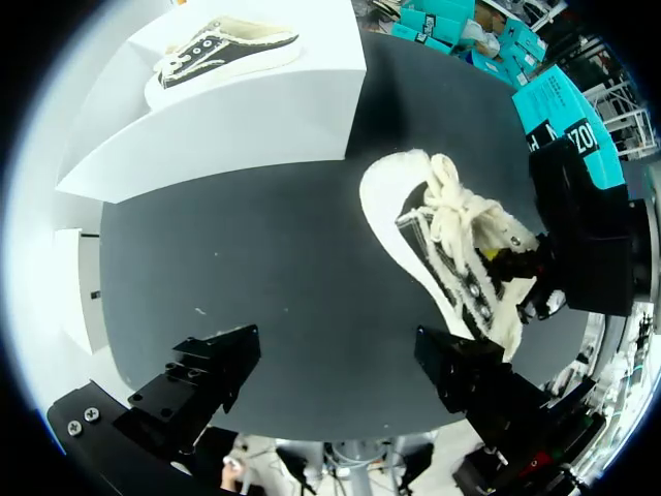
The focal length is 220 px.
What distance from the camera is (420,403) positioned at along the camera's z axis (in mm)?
247

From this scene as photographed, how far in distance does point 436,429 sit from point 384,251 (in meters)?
0.323

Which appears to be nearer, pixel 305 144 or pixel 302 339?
pixel 305 144

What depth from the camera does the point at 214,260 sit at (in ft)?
0.719

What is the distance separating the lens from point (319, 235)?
230mm

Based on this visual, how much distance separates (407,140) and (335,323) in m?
0.238

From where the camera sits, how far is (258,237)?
22.4 centimetres

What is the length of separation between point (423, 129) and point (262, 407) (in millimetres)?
427

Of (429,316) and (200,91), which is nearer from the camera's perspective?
(200,91)

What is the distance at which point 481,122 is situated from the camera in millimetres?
248

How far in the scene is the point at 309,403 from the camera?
232 millimetres

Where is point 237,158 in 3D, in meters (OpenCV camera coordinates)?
(-0.102, -0.098, 0.192)

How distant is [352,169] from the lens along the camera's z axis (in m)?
0.231

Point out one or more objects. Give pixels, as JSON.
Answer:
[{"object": "shoe", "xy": [444, 238]}]

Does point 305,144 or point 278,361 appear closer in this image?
point 305,144

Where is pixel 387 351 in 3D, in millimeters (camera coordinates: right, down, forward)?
(62, 118, 239)

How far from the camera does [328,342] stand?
23.3cm

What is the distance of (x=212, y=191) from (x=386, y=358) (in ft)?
0.940
